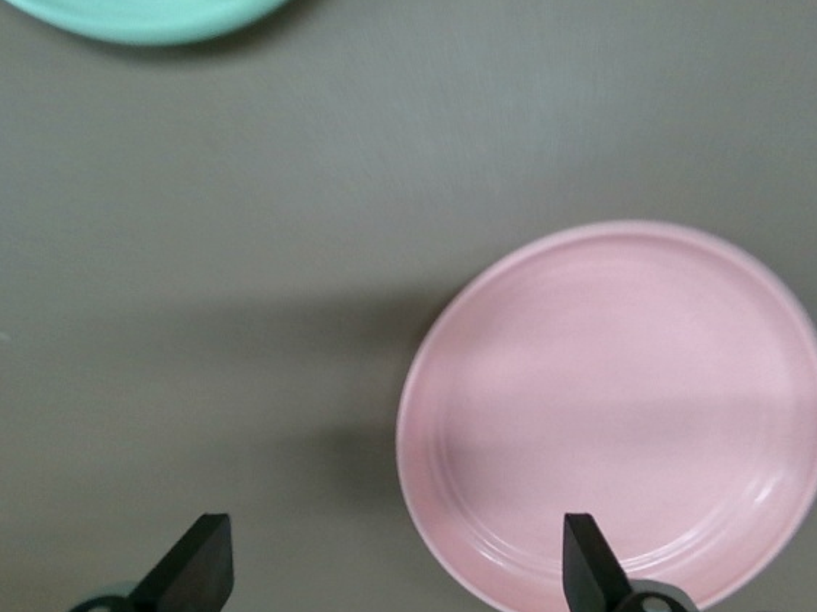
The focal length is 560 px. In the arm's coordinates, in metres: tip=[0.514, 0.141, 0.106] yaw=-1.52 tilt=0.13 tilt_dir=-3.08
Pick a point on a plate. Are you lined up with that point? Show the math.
Plate: at (627, 373)
Spot straight below the gripper: (410, 412)
Error right in the image ≈ 0.104 m
Error up in the image ≈ 0.008 m
Image right, in the arm's axes = (cos(yaw), sin(yaw)) = (cos(-1.52), sin(-1.52)) = (0.051, -0.999)
Image up, in the arm's axes = (-sin(yaw), cos(yaw)) = (0.999, 0.051)
Move = error right × image right + error up × image up = 0.104 × (0.051, -0.999) + 0.008 × (0.999, 0.051) = (0.013, -0.103) m
New position = tip + move = (0.514, 0.141) + (0.013, -0.103) = (0.527, 0.038) m
Length of the move = √(0.013² + (-0.103)²) = 0.104 m
Lined up (within 0.02 m)? 0.104 ≥ 0.02, so no
